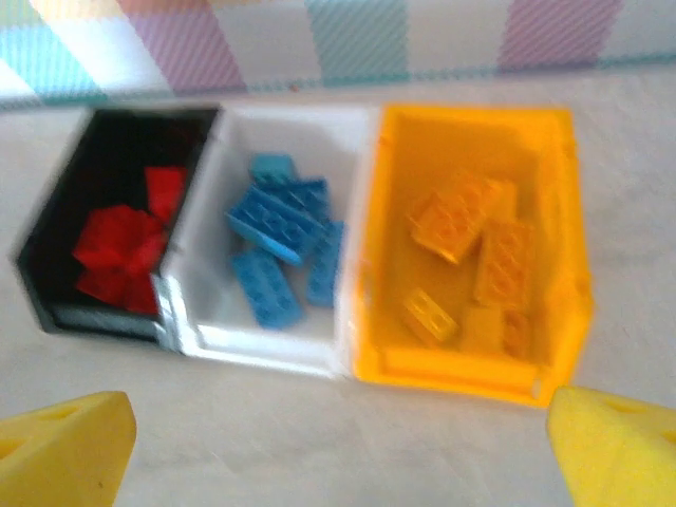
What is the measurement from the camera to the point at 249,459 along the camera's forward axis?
0.276 meters

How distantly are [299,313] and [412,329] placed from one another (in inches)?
3.22

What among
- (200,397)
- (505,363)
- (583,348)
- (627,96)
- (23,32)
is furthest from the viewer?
(23,32)

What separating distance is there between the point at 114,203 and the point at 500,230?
0.315 metres

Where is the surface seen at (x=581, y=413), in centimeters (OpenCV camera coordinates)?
(4.9, 3.1, 8.1)

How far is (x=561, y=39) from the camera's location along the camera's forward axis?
370 millimetres

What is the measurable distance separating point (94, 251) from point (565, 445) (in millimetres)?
327

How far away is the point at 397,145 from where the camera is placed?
0.282m

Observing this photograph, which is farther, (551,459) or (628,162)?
(628,162)

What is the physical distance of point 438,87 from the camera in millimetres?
401

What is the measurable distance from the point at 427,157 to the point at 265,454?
230 mm

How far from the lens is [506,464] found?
0.251 meters

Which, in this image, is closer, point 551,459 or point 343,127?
point 551,459

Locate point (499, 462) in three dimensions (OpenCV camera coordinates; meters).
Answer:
(0.102, 0.127, 0.252)

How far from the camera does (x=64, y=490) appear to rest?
72 mm

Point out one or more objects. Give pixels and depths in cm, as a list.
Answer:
- black bin (63, 227): 31.5 cm
- white bin (264, 348): 26.6 cm
- yellow-orange bin (465, 379): 24.1 cm

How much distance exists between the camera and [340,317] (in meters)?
0.242

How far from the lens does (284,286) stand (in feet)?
0.991
